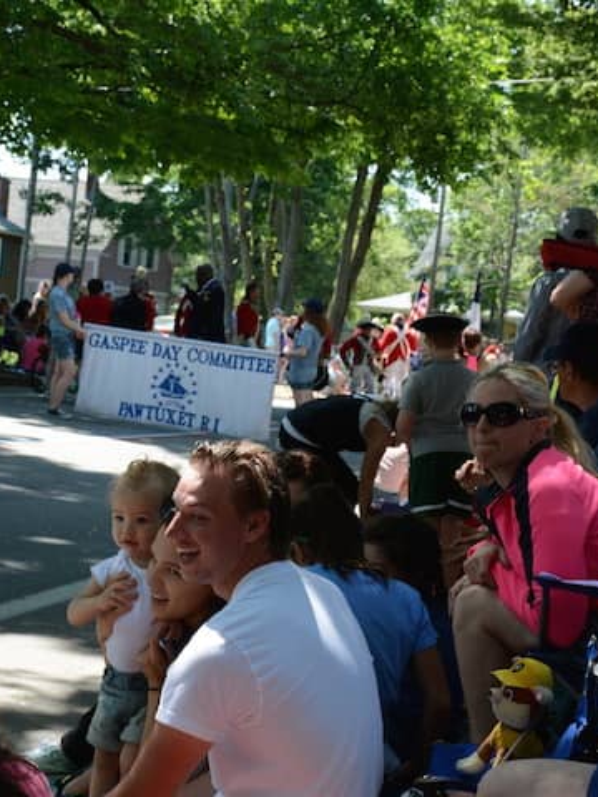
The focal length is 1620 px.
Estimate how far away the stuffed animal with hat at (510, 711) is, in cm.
416.8
